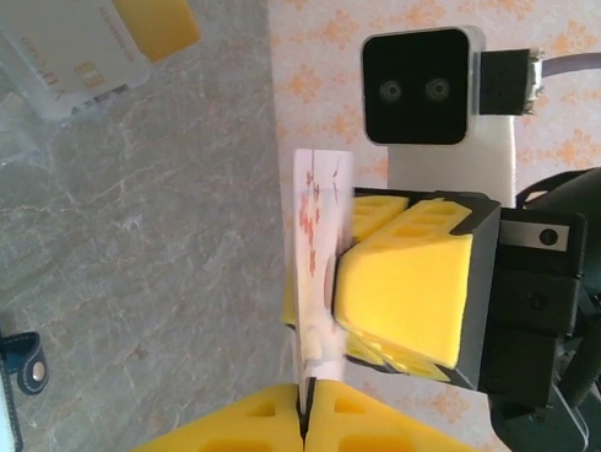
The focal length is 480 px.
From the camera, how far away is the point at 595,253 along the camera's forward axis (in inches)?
8.58

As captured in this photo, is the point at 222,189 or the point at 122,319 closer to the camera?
the point at 122,319

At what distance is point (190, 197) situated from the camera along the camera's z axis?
0.460 meters

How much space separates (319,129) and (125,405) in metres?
0.498

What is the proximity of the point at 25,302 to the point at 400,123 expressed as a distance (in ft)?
0.755

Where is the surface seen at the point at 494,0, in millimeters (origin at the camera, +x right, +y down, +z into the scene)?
(265, -307, 657)

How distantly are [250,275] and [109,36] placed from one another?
0.392m

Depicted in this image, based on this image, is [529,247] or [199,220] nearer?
[529,247]

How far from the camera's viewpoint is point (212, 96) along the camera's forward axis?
0.515m

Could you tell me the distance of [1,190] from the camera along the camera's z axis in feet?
0.861

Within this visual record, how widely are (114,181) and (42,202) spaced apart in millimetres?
70

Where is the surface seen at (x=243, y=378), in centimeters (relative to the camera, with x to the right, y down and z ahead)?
(-6.5, 17.4, 54.6)

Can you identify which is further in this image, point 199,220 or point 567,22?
point 567,22

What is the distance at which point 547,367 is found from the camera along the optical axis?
0.157m

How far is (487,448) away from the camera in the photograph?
0.665m

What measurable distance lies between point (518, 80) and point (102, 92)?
0.186m

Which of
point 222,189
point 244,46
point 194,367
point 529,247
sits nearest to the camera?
point 529,247

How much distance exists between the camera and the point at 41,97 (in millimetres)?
229

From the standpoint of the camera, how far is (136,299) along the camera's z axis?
371 millimetres

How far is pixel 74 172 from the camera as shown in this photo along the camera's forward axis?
316 mm

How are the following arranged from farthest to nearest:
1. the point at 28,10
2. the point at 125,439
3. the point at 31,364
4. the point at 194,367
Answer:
the point at 194,367 > the point at 125,439 > the point at 31,364 > the point at 28,10

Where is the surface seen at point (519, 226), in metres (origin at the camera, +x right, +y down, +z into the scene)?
(0.078, 0.000, 0.173)

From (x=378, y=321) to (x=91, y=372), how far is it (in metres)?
0.269
